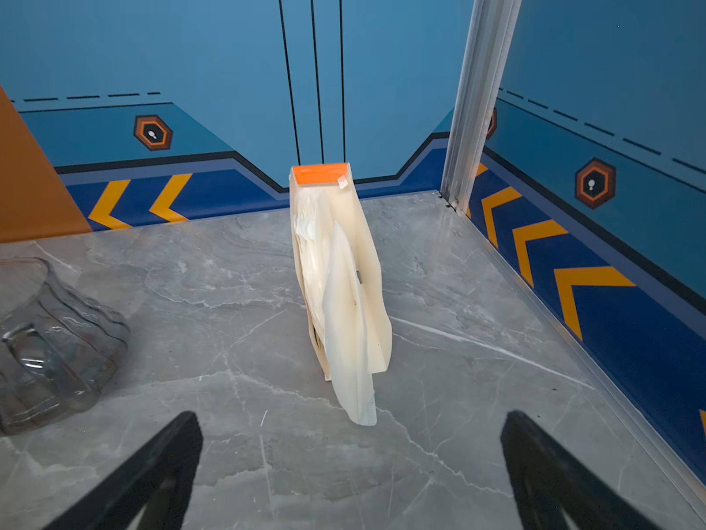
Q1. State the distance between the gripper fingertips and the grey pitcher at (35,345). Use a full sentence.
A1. The gap from the gripper tips to the grey pitcher at (35,345) is around 0.229 m.

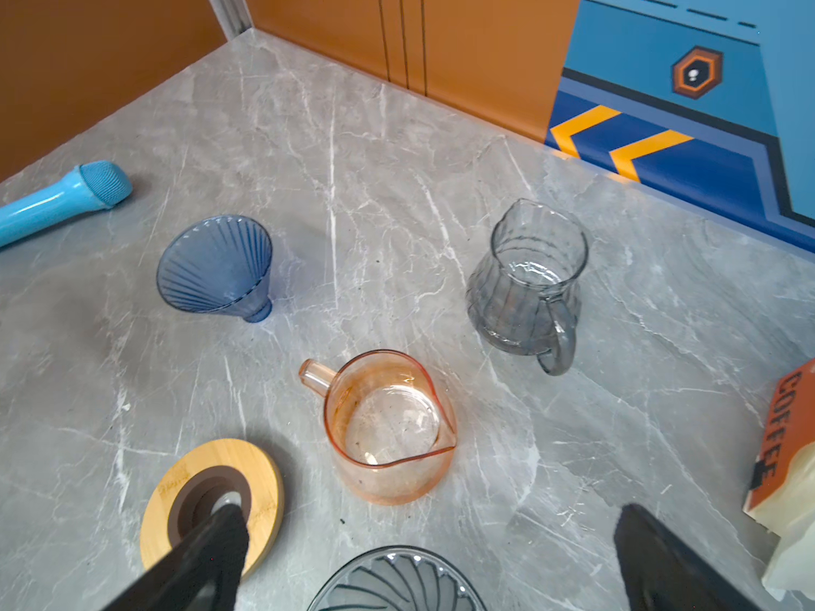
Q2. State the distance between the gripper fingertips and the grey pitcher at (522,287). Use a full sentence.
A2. The gap from the gripper tips to the grey pitcher at (522,287) is around 0.213 m.

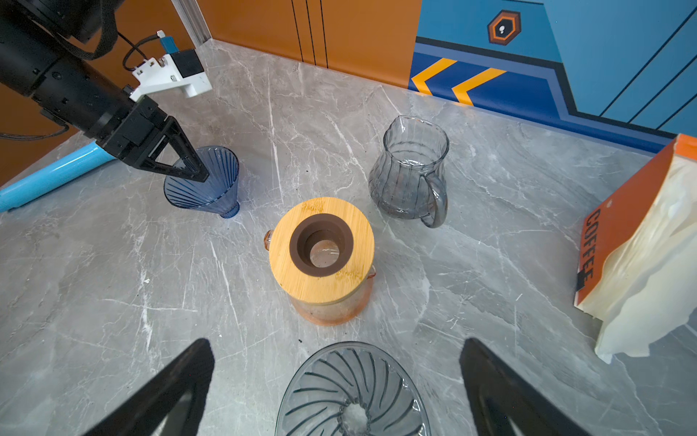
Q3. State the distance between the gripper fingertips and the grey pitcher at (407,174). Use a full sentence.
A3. The gap from the gripper tips to the grey pitcher at (407,174) is around 0.230 m.

